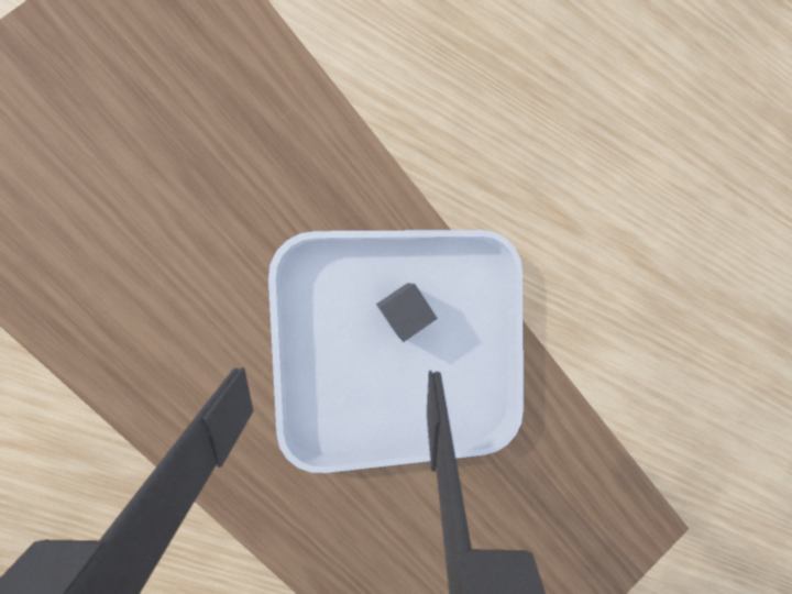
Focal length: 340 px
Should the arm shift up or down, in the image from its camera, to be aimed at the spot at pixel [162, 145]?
Needs to go up.
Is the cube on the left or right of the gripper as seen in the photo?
Confirmed: right.
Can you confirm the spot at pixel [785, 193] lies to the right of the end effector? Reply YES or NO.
YES
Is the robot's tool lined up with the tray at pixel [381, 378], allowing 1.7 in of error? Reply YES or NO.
NO
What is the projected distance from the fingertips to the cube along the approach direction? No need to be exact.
The cube: 3 in.
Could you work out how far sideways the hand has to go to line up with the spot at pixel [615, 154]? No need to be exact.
It comes to 7 in right.
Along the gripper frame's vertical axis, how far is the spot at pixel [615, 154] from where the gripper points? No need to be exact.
Should be 3 in up.
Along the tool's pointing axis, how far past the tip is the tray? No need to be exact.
About 3 in, forward only.
